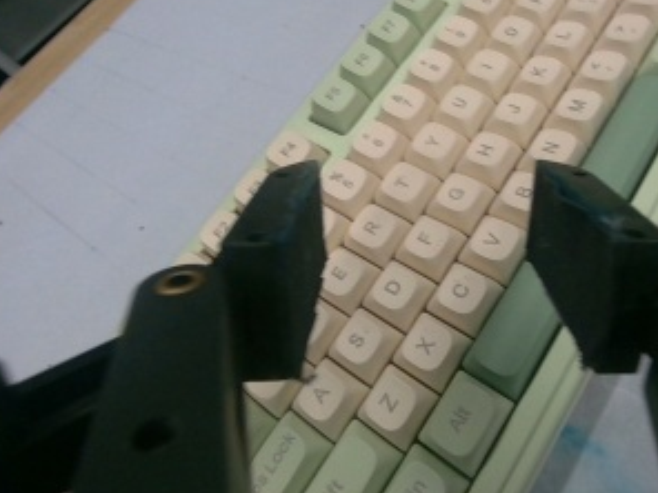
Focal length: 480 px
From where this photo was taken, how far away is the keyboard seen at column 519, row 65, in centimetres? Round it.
18 cm
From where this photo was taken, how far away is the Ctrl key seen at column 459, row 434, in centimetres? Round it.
13 cm
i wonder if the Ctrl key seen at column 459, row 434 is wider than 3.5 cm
No
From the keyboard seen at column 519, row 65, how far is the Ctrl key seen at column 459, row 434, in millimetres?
132 mm
